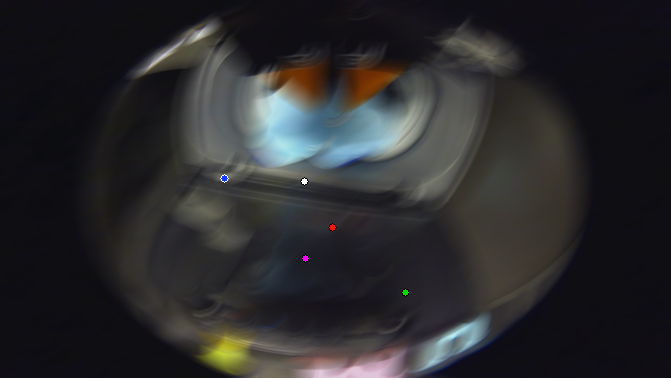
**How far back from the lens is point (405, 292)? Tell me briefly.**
About 114 mm.

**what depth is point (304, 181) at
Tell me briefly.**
About 201 mm.

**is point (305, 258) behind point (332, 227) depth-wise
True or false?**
False.

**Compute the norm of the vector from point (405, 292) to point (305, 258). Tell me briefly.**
100 mm or so.

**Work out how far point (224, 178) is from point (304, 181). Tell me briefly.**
Best guess: 99 mm.

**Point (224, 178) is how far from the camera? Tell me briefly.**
That's 178 mm.

